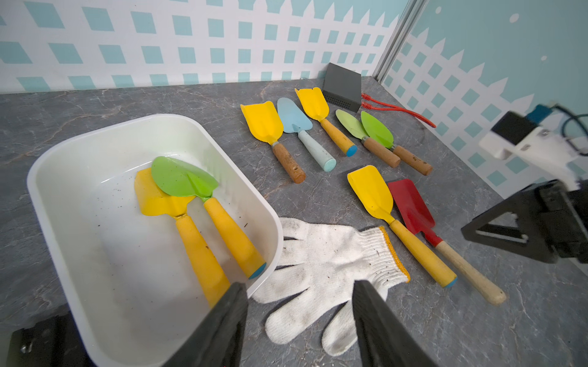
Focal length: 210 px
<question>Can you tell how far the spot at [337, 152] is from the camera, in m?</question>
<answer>0.419 m</answer>
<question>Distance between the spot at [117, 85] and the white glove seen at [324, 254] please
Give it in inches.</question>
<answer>19.2 in</answer>
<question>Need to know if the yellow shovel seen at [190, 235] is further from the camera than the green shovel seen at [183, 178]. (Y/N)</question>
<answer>N</answer>
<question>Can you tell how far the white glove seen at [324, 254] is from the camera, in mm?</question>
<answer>277 mm</answer>
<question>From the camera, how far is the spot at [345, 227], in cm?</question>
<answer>30.5 cm</answer>
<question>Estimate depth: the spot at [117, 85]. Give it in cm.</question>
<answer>40.0 cm</answer>
